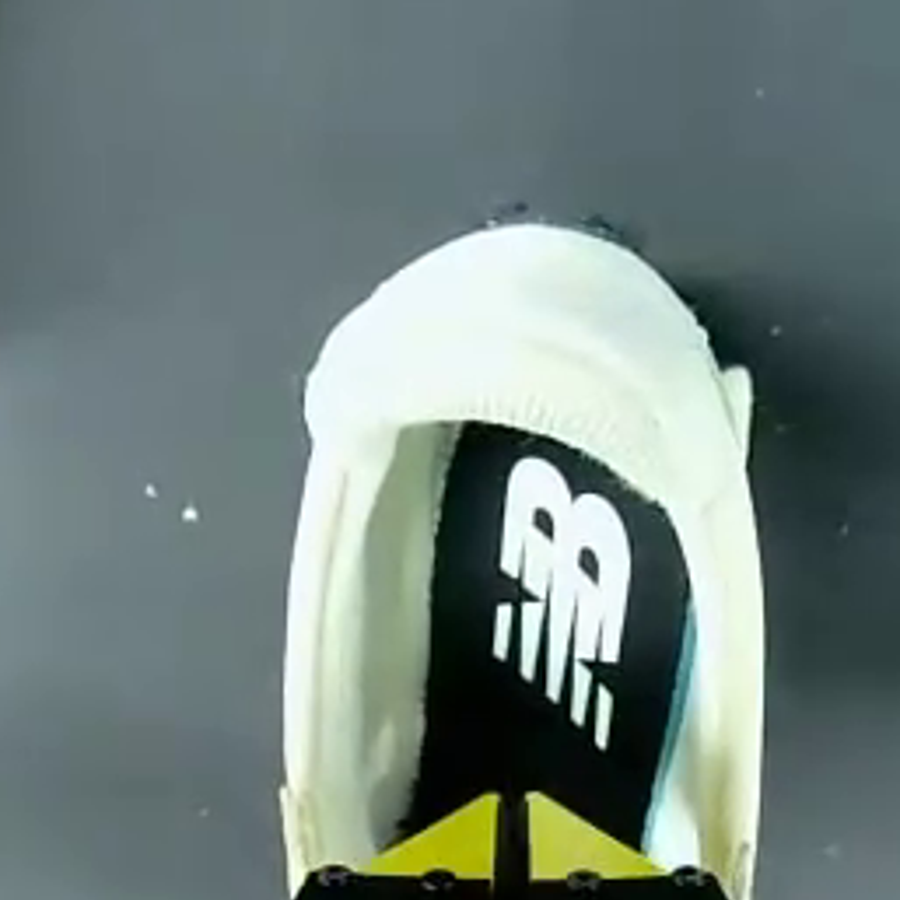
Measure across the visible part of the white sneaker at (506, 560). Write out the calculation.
Real size ≈ 6.8 cm
Opposite edges: (295, 548), (756, 575)
Size in pixels = √((756 - 295)² + (575 - 548)²) = 462 px
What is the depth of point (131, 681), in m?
0.21
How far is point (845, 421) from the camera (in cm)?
17.6
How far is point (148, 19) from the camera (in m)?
0.17
